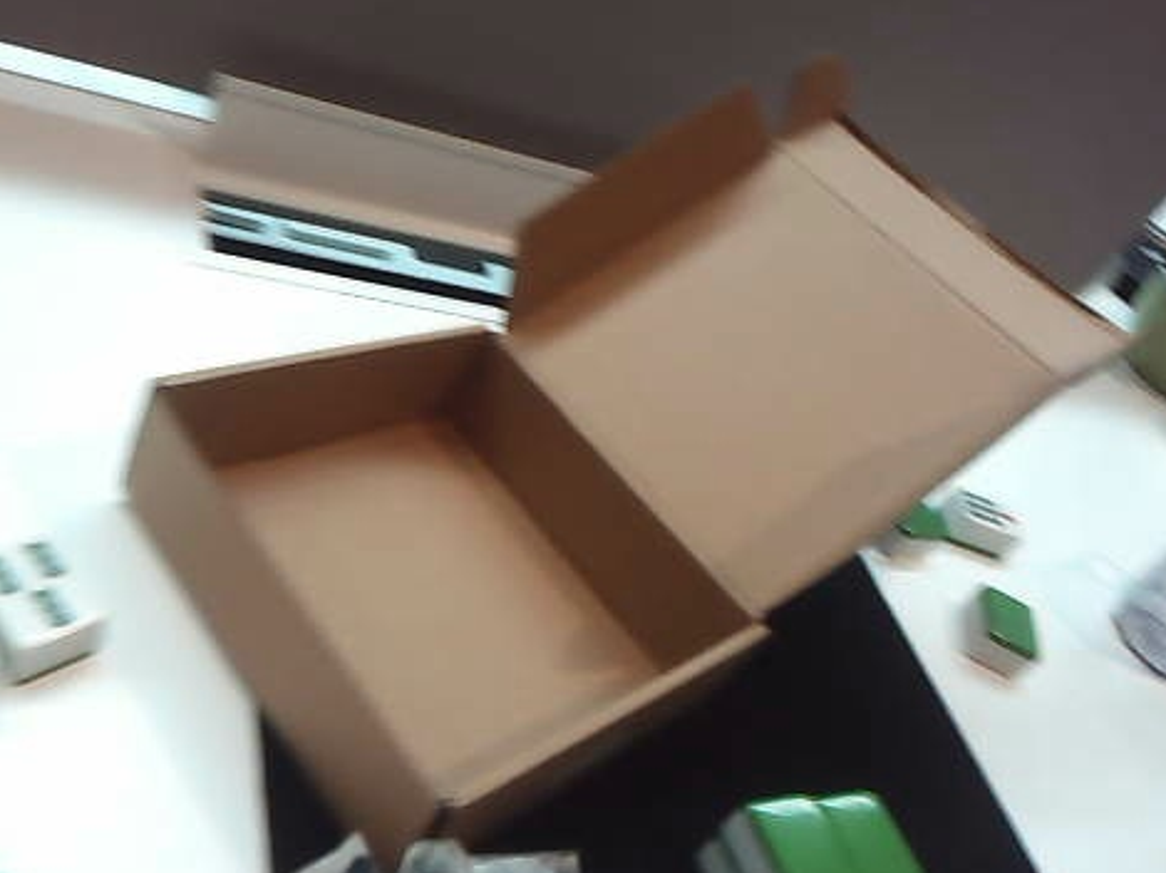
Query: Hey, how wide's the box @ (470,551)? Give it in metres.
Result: Looks like 0.207 metres.
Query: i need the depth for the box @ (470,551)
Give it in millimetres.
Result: Roughly 522 millimetres from the viewpoint.
